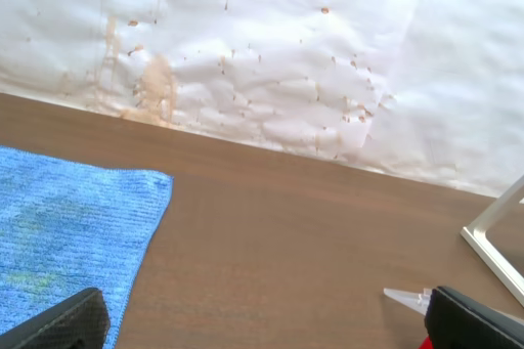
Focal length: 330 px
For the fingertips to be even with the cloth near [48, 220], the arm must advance 7.5 inches.
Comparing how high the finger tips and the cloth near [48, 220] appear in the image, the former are lower.
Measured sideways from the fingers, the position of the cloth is 8.7 inches left.
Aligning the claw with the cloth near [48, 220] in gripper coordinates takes 8.7 inches left and 4.0 inches down.
